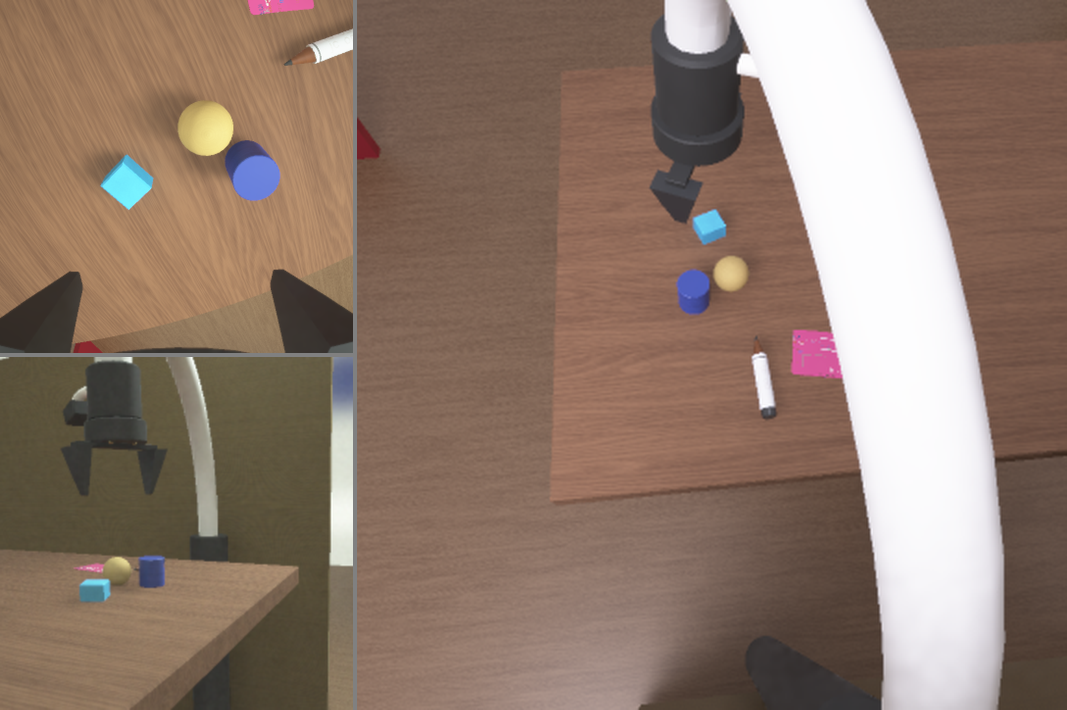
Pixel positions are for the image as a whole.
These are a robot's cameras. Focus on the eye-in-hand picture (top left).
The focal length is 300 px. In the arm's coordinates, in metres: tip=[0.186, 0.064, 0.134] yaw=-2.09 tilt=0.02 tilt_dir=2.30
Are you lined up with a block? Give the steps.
Block: at (128, 181)
Spot straight below the gripper: (176, 175)
Error right in the picture ≈ -0.037 m
Error up in the picture ≈ 0.004 m
Picture right, in the arm's axes = (cos(yaw), sin(yaw)) = (cos(-2.09), sin(-2.09)) = (-0.496, -0.868)
Picture up, in the arm's axes = (-sin(yaw), cos(yaw)) = (0.868, -0.496)
Move = error right × picture right + error up × picture up = -0.037 × (-0.496, -0.868) + 0.004 × (0.868, -0.496) = (0.022, 0.030) m
Goal = tip + move = (0.186, 0.064) + (0.022, 0.030) = (0.208, 0.094) m
Length of the move = √(0.022² + 0.030²) = 0.037 m
Lined up (within 0.02 m)? 0.037 ≥ 0.02, so no
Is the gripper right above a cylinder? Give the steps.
Cylinder: at (251, 171)
Spot straight below the gripper: (176, 175)
Error right in the picture ≈ 0.053 m
Error up in the picture ≈ 0.019 m
Picture right, in the arm's axes = (cos(yaw), sin(yaw)) = (cos(-2.09), sin(-2.09)) = (-0.496, -0.868)
Picture up, in the arm's axes = (-sin(yaw), cos(yaw)) = (0.868, -0.496)
Move = error right × picture right + error up × picture up = 0.053 × (-0.496, -0.868) + 0.019 × (0.868, -0.496) = (-0.010, -0.055) m
Goal = tip + move = (0.186, 0.064) + (-0.010, -0.055) = (0.176, 0.009) m
Length of the move = √((-0.010)² + (-0.055)²) = 0.056 m
Lined up (within 0.02 m)? 0.056 ≥ 0.02, so no
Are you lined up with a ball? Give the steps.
Ball: at (205, 128)
Spot straight below the gripper: (176, 175)
Error right in the picture ≈ 0.019 m
Error up in the picture ≈ 0.050 m
Picture right, in the arm's axes = (cos(yaw), sin(yaw)) = (cos(-2.09), sin(-2.09)) = (-0.496, -0.868)
Picture up, in the arm's axes = (-sin(yaw), cos(yaw)) = (0.868, -0.496)
Move = error right × picture right + error up × picture up = 0.019 × (-0.496, -0.868) + 0.050 × (0.868, -0.496) = (0.034, -0.041) m
Goal = tip + move = (0.186, 0.064) + (0.034, -0.041) = (0.220, 0.023) m
Length of the move = √(0.034² + (-0.041)²) = 0.053 m
Lined up (within 0.02 m)? 0.053 ≥ 0.02, so no
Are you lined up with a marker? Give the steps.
Marker: at (336, 44)
Spot straight below the gripper: (176, 175)
Error right in the picture ≈ 0.122 m
Error up in the picture ≈ 0.113 m
Picture right, in the arm's axes = (cos(yaw), sin(yaw)) = (cos(-2.09), sin(-2.09)) = (-0.496, -0.868)
Picture up, in the arm's axes = (-sin(yaw), cos(yaw)) = (0.868, -0.496)
Move = error right × picture right + error up × picture up = 0.122 × (-0.496, -0.868) + 0.113 × (0.868, -0.496) = (0.038, -0.162) m
Goal = tip + move = (0.186, 0.064) + (0.038, -0.162) = (0.224, -0.098) m
Length of the move = √(0.038² + (-0.162)²) = 0.166 m
Lined up (within 0.02 m)? 0.166 ≥ 0.02, so no
